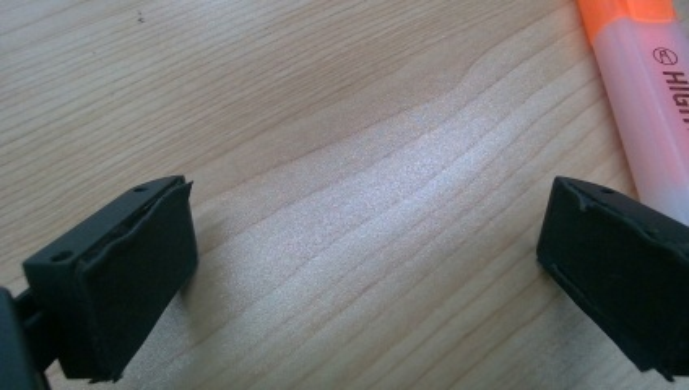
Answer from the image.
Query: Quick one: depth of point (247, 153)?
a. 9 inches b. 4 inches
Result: b
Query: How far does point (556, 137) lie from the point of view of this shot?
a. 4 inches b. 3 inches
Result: a
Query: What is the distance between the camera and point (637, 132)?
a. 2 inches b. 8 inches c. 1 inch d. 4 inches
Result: d
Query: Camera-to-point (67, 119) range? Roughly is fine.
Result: 4 inches
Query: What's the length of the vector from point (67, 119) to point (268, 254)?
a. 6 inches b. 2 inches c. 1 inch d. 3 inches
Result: d
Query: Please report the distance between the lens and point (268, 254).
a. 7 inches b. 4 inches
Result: b
